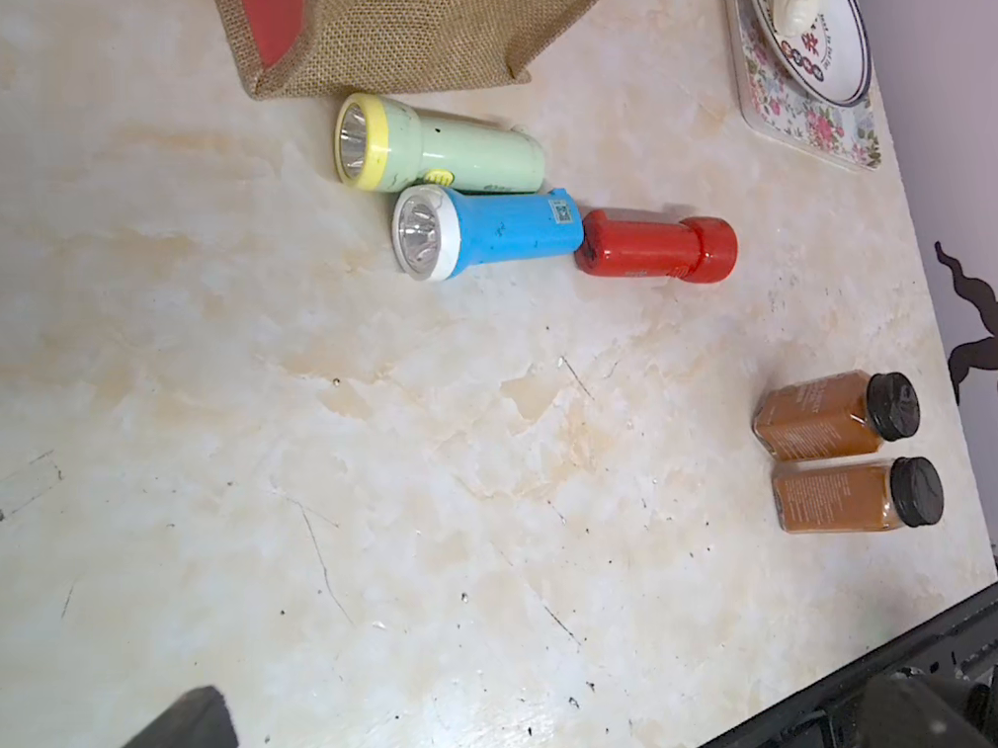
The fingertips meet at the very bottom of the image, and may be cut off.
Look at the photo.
### How far forward must the end effector still travel before its fingertips come level with the red flashlight at (690, 248)? Use a full sentence.
The along-axis distance from the fingertips to the red flashlight at (690, 248) works out to 38.0 centimeters.

### does the tool need to go right to center on the red flashlight at (690, 248)
Yes.

